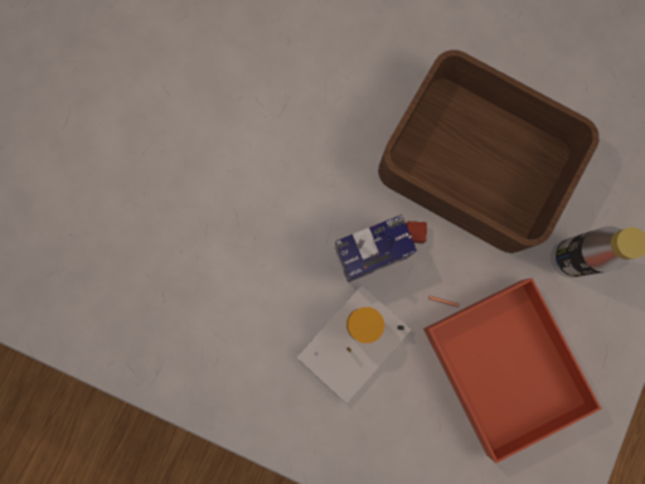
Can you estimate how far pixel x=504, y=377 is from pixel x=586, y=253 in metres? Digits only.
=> 0.173
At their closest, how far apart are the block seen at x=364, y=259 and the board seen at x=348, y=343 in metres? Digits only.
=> 0.009
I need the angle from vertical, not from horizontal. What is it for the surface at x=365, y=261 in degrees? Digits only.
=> 90
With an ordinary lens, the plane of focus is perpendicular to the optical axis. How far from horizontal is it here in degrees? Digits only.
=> 8
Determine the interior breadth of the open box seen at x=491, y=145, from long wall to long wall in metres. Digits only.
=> 0.147
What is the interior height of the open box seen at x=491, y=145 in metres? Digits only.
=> 0.063
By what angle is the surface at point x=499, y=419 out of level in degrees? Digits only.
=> 0
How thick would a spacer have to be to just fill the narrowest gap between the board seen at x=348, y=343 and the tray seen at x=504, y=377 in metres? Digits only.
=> 0.015
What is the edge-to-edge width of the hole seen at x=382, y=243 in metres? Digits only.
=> 0.021
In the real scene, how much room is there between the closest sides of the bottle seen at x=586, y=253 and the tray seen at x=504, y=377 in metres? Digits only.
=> 0.041
